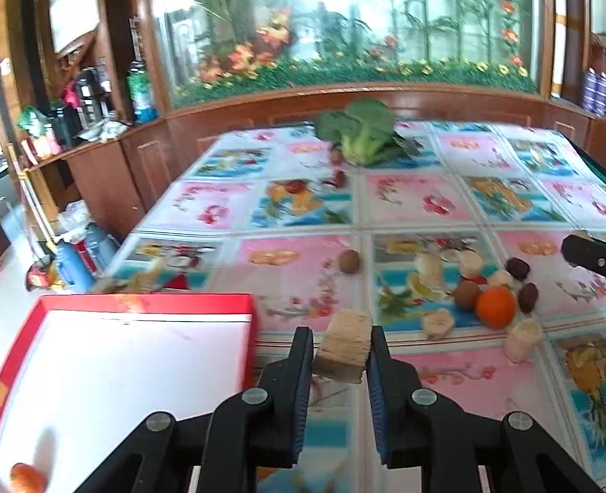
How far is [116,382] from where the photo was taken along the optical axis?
0.665 feet

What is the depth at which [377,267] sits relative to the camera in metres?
0.289

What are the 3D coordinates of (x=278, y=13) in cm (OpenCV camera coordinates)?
(-12.6, -94.6, 104.1)

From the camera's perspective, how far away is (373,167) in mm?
463

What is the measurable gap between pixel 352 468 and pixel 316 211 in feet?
0.932

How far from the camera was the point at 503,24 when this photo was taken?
94.2 centimetres

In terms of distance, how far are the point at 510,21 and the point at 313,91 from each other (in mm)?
977

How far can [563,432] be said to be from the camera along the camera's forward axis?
12.9cm

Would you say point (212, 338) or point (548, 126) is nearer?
point (212, 338)

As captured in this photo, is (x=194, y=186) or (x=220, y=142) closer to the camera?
(x=194, y=186)

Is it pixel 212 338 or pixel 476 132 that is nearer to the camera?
pixel 212 338

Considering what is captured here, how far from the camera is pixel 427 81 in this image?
112.4 cm

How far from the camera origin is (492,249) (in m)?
0.283

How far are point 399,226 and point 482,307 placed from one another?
0.479ft

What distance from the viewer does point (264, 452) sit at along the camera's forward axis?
64 mm

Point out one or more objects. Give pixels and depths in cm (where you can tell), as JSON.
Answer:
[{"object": "pale cut chunk", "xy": [344, 352], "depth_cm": 10.3}, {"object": "table", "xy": [469, 206], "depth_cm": 34.9}, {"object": "red tray", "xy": [5, 382]}]

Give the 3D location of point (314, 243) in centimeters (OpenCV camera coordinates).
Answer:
(1.2, -0.3, 33.0)

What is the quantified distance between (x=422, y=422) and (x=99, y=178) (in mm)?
1659
